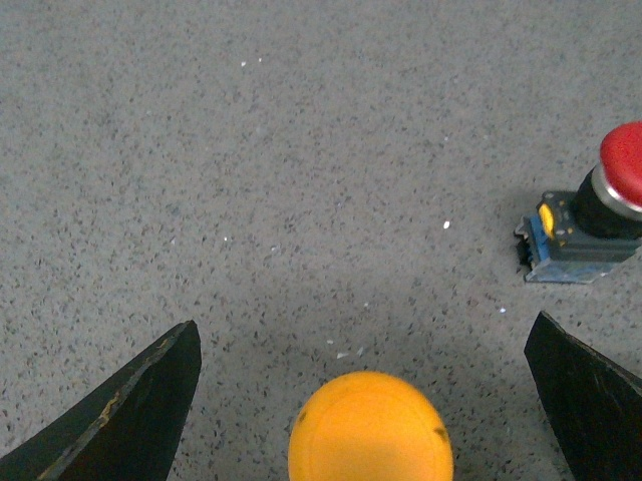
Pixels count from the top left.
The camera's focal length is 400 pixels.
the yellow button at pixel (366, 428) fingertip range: 2.3 centimeters
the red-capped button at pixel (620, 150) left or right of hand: right
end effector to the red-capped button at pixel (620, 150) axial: 5.8 centimeters
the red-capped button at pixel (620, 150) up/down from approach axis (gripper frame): 2.9 centimeters up
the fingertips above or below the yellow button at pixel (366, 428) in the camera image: above
